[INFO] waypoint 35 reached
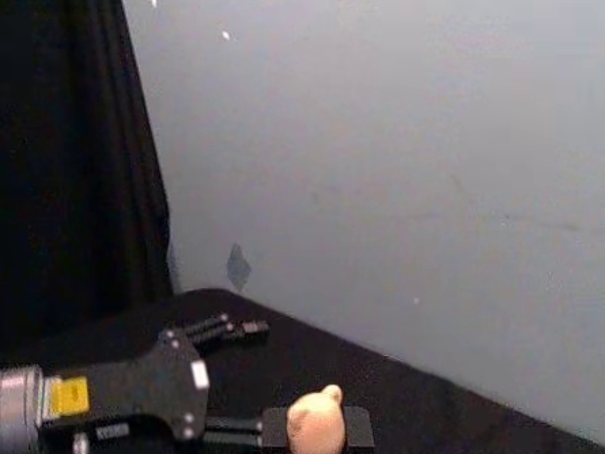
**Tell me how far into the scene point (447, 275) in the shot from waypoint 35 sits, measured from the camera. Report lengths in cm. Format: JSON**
{"value_cm": 51.7}

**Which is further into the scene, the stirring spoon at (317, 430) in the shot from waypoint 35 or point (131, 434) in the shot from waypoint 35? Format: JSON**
{"value": "point (131, 434) in the shot from waypoint 35"}

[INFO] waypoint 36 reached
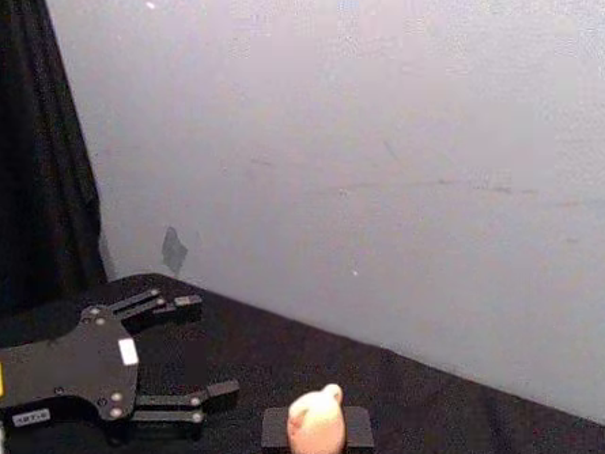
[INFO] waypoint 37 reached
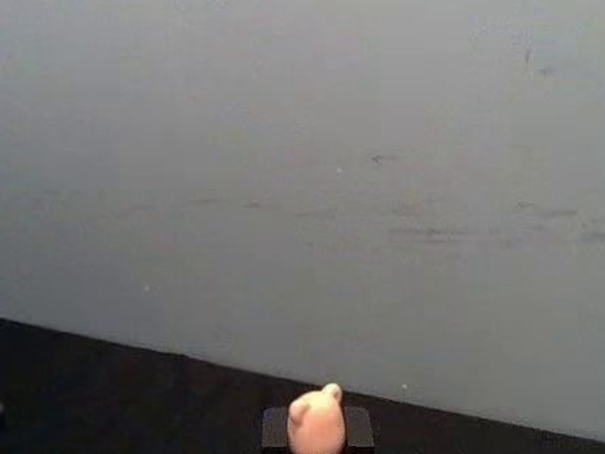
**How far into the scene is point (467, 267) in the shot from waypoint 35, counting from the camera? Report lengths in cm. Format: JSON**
{"value_cm": 49.9}

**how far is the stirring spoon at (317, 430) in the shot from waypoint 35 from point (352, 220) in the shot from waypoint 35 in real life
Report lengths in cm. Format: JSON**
{"value_cm": 46.6}

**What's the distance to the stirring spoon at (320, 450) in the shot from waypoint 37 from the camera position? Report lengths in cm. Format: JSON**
{"value_cm": 14.1}

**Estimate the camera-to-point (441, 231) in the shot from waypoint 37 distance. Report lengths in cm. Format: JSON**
{"value_cm": 42.3}

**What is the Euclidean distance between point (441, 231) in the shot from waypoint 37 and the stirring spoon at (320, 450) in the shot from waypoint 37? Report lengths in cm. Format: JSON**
{"value_cm": 30.5}

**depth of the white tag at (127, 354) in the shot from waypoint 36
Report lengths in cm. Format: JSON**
{"value_cm": 30.4}

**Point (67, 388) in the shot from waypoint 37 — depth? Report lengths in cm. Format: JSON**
{"value_cm": 54.0}

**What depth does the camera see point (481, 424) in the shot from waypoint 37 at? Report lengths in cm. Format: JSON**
{"value_cm": 43.1}

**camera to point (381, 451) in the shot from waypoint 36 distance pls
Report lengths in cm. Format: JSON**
{"value_cm": 40.0}

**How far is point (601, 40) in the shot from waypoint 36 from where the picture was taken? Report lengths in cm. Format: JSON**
{"value_cm": 35.3}

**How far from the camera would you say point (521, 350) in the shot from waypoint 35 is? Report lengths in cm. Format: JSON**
{"value_cm": 47.3}

